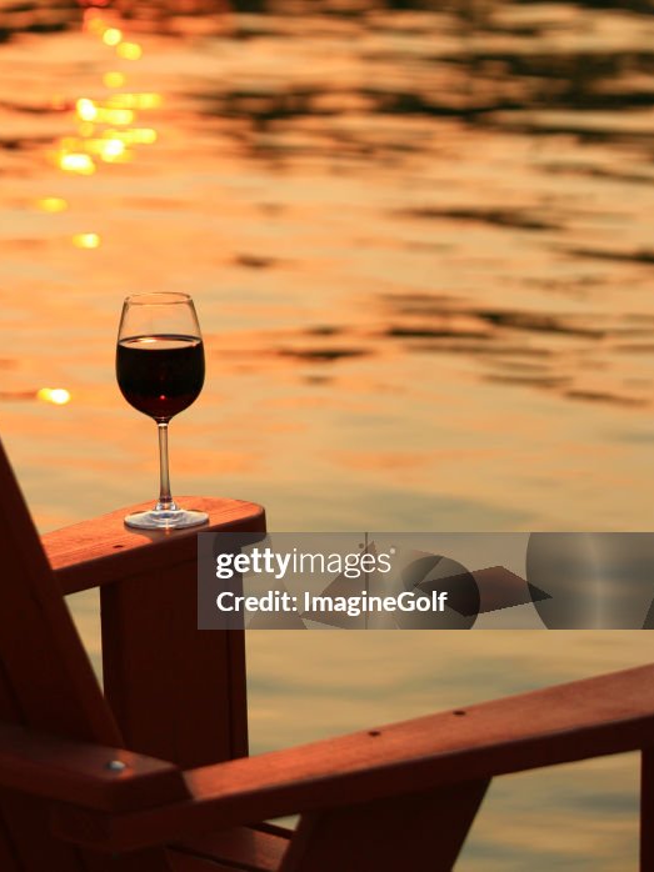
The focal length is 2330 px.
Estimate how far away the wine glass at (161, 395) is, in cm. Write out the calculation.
Opposite edges: (159, 292), (164, 530)
Actual size ≈ 32.3 cm
Size in pixels = √((164 - 159)² + (530 - 292)²) = 238 px
Depth = focal length × actual size / size in pixels = 2330 × 32.3 / 238 = 316.2 cm
